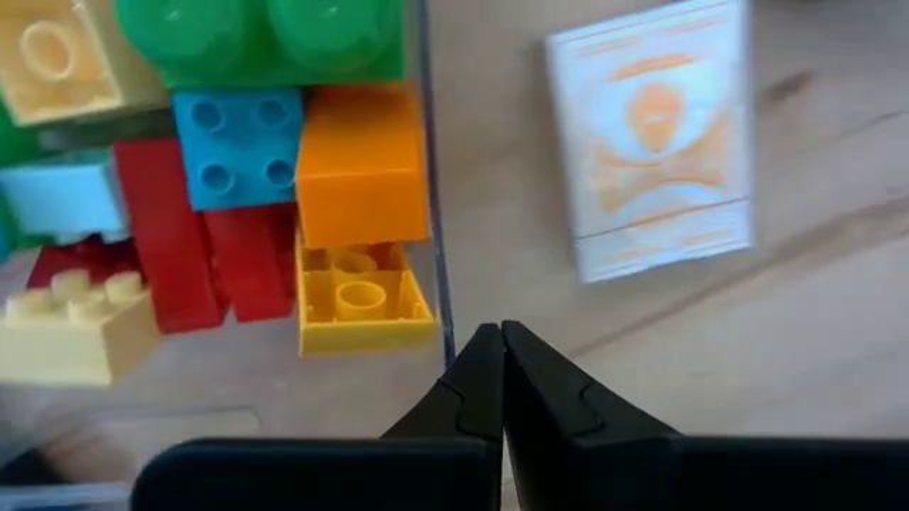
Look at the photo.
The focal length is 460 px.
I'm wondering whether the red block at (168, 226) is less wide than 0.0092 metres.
nope
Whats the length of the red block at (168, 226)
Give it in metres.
0.056 metres
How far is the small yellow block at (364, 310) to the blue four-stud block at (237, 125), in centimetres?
5.6 centimetres
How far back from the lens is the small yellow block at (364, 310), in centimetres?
11.6 centimetres
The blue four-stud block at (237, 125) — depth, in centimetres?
11.4 centimetres
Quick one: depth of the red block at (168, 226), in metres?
0.128 metres
